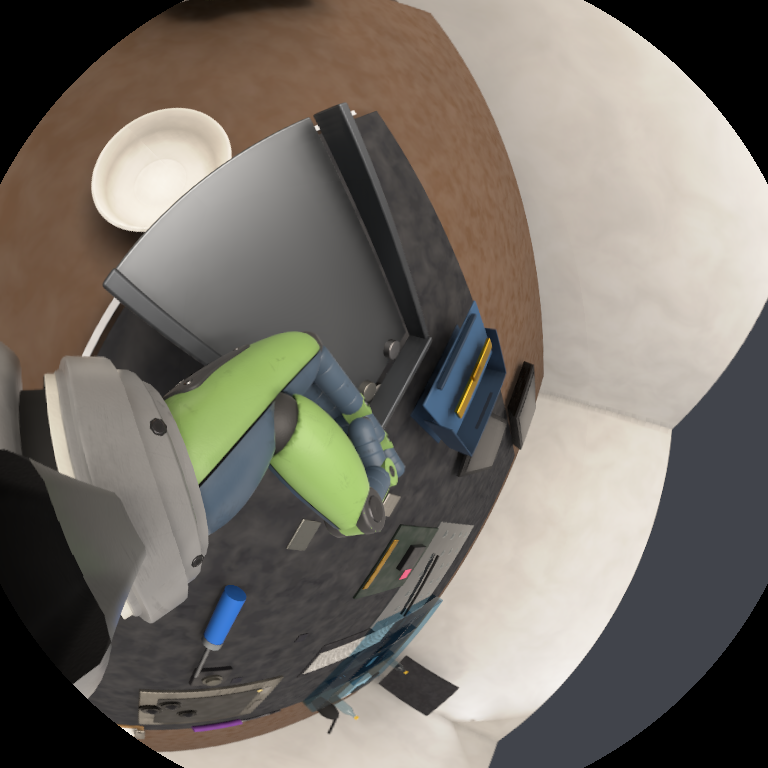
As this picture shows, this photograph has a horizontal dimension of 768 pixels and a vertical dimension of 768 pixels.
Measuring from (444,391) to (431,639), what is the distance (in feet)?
8.496

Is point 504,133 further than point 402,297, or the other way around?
point 504,133

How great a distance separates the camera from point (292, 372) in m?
0.089

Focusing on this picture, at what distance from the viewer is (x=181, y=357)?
0.609 feet

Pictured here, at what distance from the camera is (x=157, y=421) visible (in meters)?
0.037

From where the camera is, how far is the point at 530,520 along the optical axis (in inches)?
69.96

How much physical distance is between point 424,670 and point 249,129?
275.4cm

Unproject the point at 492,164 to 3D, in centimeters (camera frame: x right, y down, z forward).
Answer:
(33.7, -68.2, 55.7)

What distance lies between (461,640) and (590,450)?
205.3 cm

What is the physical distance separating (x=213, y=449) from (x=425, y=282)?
0.428m

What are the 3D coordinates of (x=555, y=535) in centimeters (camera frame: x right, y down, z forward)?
(143.1, 126.4, 158.9)

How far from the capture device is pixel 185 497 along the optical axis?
37 mm

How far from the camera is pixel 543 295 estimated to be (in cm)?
134.8

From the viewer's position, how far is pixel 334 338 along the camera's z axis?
25.0 cm

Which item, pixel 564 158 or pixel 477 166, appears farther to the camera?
pixel 564 158

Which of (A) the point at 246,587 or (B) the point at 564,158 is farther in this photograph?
(B) the point at 564,158

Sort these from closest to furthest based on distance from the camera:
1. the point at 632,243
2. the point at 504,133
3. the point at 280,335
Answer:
the point at 280,335
the point at 504,133
the point at 632,243

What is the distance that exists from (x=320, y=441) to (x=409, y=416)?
398 millimetres

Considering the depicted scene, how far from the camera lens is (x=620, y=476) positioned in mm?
1495

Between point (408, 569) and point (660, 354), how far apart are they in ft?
6.264

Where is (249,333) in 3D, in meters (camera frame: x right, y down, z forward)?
(-0.097, -0.036, 0.169)

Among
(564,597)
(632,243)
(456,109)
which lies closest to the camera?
(456,109)

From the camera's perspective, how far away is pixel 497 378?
1.919 feet
